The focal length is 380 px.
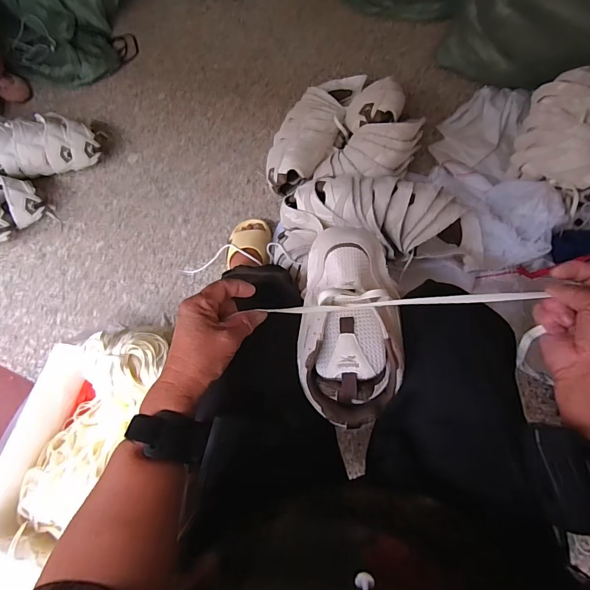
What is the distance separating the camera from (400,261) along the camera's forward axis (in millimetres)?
894

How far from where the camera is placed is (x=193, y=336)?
360 mm

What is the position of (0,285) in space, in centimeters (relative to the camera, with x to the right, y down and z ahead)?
(-75.6, -3.1, 97.2)

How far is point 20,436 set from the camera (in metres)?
0.703

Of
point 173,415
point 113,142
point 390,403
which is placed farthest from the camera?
point 113,142

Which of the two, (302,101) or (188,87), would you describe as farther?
(188,87)

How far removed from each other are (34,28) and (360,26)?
113.0cm

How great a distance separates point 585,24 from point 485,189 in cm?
37.6

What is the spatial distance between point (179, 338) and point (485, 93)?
3.686 ft

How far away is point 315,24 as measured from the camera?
1214 millimetres

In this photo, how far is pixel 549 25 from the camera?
2.549 ft

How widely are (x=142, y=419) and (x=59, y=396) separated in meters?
0.526

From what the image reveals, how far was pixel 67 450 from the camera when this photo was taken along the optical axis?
735mm

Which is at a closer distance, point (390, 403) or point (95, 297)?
point (390, 403)

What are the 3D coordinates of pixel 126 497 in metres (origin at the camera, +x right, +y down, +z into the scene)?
(-0.128, 0.151, 0.307)

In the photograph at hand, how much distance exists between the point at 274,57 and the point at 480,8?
0.613 m

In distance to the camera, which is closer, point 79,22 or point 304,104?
point 304,104

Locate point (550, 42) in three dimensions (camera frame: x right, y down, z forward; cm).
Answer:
(58.0, -57.4, 80.7)

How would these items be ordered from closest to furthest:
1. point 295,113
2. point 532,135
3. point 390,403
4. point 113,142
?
point 390,403 → point 532,135 → point 295,113 → point 113,142

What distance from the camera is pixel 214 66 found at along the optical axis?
1165mm

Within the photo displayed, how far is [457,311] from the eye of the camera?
40.9 centimetres

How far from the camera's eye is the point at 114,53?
3.873 feet

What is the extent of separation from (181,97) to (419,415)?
1.155 m
